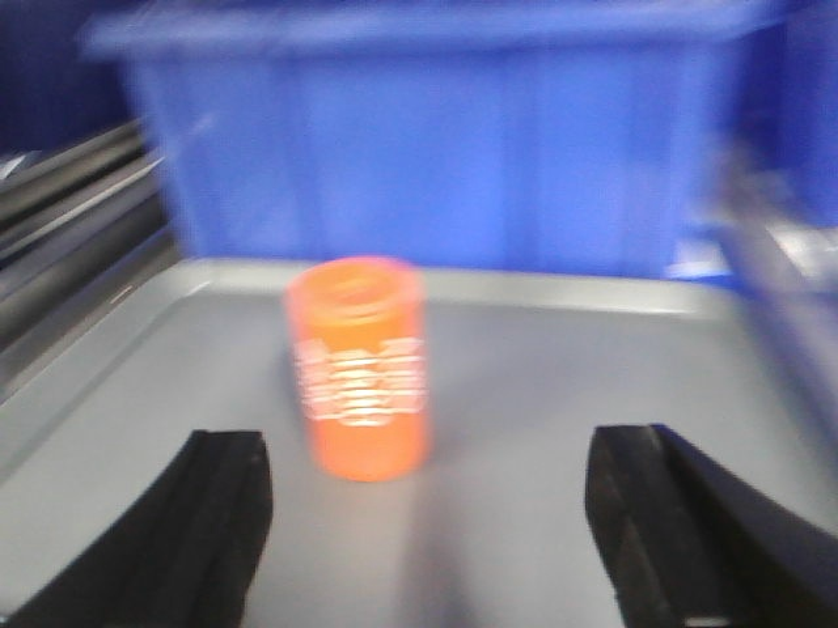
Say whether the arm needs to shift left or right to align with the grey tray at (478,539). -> Right.
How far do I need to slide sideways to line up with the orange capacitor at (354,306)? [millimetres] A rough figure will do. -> Left by 22 mm.
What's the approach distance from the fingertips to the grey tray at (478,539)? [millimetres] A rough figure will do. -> 87 mm.
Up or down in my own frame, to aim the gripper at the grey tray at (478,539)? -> Down.
